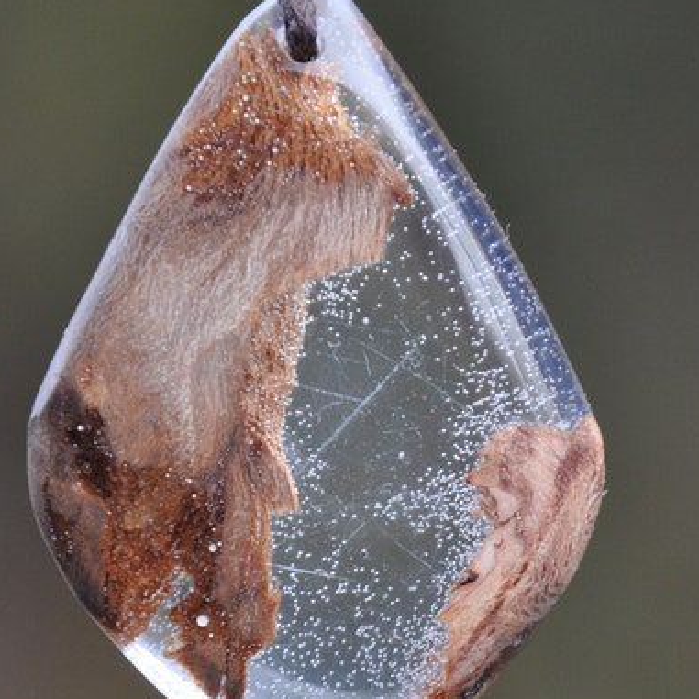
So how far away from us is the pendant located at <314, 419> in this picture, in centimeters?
11.2
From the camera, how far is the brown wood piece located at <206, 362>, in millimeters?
112
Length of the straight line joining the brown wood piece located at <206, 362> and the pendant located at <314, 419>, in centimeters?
0.6
